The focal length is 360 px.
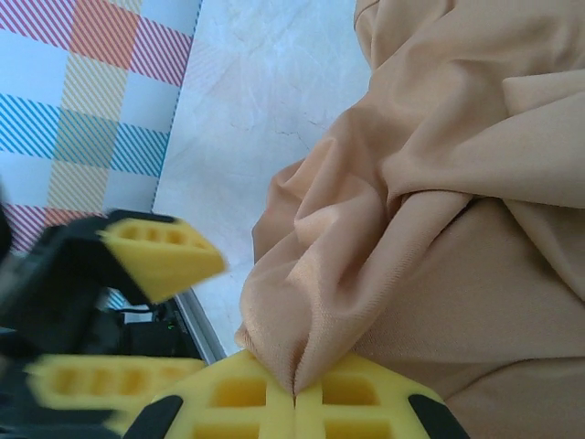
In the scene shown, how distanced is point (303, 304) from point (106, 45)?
0.636m

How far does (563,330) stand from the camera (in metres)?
0.119

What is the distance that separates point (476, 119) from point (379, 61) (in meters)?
0.089

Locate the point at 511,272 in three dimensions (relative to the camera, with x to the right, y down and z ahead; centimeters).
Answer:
(7.8, 1.8, 12.5)

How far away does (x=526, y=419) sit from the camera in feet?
0.403

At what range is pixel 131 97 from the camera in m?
0.610

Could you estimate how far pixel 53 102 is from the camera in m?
0.558

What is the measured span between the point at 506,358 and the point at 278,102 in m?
0.282

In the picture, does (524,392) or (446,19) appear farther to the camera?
(446,19)

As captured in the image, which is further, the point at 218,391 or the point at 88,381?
the point at 88,381

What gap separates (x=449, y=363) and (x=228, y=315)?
0.283 meters

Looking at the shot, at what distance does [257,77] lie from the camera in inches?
14.89

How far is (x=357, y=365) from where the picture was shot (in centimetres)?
7.3

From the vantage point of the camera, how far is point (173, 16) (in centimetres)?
59.4

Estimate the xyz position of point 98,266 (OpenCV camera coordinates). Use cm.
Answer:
(-10.3, 2.5, 19.4)

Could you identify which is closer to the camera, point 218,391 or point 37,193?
point 218,391

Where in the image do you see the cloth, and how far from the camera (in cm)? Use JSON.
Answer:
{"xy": [347, 301], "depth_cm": 8.2}

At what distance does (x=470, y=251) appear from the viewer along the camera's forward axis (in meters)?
0.125
